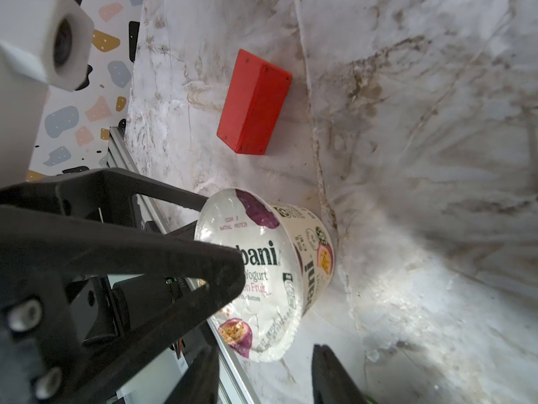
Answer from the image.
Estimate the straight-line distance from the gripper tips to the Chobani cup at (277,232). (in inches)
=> ~2.0 inches.
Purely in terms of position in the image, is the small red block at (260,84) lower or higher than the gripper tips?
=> Higher.
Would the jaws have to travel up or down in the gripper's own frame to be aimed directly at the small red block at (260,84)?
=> Up.
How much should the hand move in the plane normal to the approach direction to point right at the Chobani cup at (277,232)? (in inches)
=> Right by 0.2 inches / up by 1.1 inches.
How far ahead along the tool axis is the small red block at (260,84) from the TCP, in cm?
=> ~11.5 centimeters.
